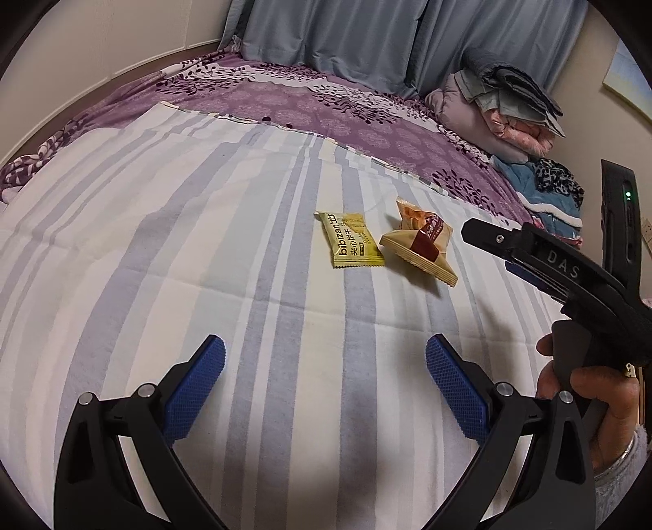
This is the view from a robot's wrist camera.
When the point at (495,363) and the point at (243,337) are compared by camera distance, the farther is the point at (495,363).
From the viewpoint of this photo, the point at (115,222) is 17.6 cm away.
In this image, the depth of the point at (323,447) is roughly 12.7 cm.
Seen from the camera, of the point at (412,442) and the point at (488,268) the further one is the point at (488,268).
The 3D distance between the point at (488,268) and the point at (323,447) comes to 30.7 cm.
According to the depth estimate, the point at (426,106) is 107.5 cm from the camera.
